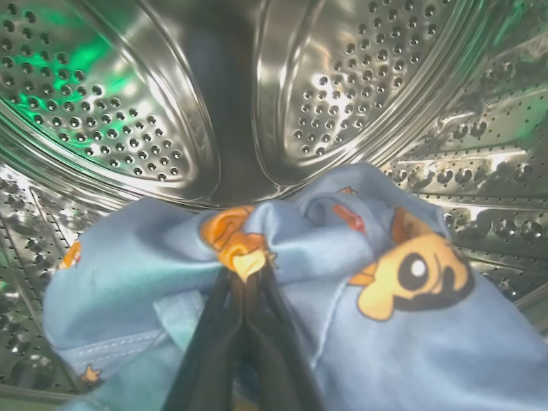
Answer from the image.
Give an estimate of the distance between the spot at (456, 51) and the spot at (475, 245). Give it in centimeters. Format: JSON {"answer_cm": 15.8}
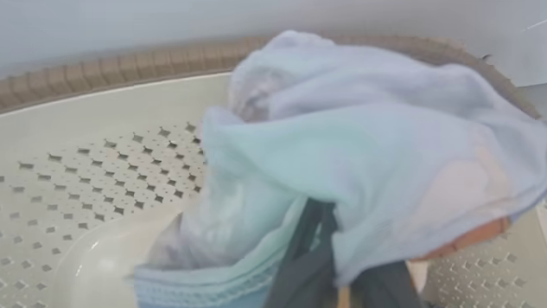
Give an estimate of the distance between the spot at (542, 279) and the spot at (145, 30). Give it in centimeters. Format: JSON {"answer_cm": 18.8}
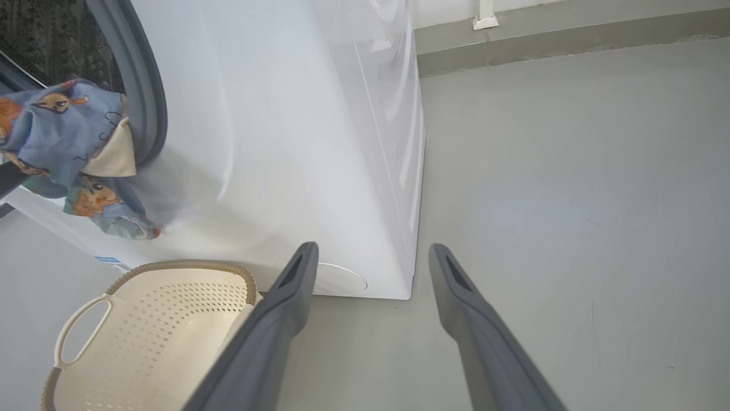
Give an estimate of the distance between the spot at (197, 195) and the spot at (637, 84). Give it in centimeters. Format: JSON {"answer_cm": 84.7}
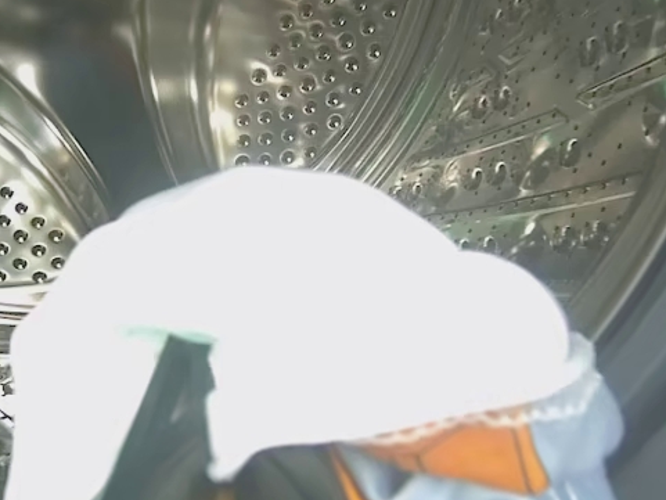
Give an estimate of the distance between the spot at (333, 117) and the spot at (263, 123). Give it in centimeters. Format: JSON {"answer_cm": 4.0}
